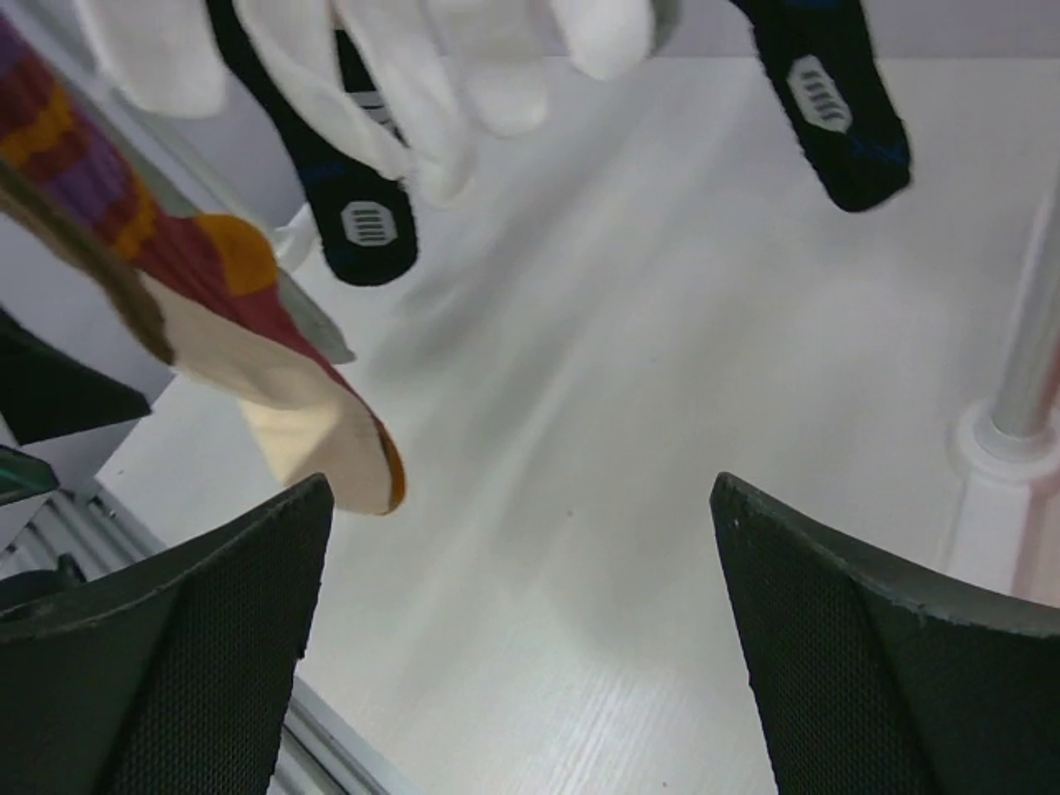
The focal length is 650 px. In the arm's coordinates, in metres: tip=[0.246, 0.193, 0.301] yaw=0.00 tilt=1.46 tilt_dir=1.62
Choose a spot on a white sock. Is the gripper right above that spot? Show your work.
White sock: pixel (433, 75)
Going straight down, the gripper lands at: (719, 689)
Error right in the image ≈ -0.008 m
Error up in the image ≈ 0.110 m
Image right, in the arm's axes = (cos(yaw), sin(yaw)) = (cos(0.00), sin(0.00)) = (1.000, 0.000)
Image up, in the arm's axes = (-sin(yaw), cos(yaw)) = (0.000, 1.000)
Move = error right × image right + error up × image up = -0.008 × (1.000, 0.000) + 0.110 × (0.000, 1.000) = (-0.008, 0.110) m
New position = tip + move = (0.246, 0.193) + (-0.008, 0.110) = (0.238, 0.303) m
Length of the move = √((-0.008)² + 0.110²) = 0.110 m
Lined up (within 0.02 m)? 0.110 ≥ 0.02, so no
